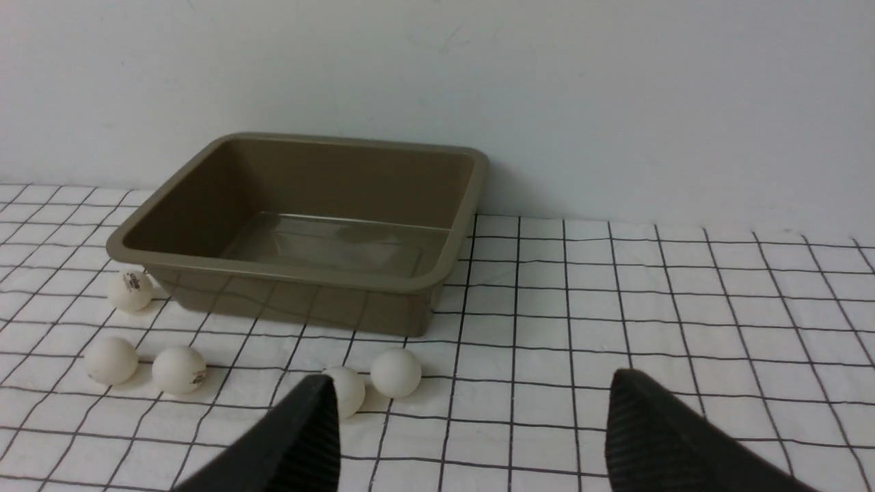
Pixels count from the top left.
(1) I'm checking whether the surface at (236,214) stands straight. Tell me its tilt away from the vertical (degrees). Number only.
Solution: 15
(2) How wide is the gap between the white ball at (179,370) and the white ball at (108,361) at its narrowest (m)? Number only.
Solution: 0.034
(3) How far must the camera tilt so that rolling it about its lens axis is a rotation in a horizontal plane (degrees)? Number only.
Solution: 53
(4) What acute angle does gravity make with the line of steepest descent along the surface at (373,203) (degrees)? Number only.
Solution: 5
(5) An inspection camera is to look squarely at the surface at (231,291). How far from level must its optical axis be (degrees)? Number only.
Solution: 15
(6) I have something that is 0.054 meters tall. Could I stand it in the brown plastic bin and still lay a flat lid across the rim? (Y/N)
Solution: Y.
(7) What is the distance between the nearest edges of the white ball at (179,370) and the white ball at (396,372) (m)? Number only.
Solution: 0.137
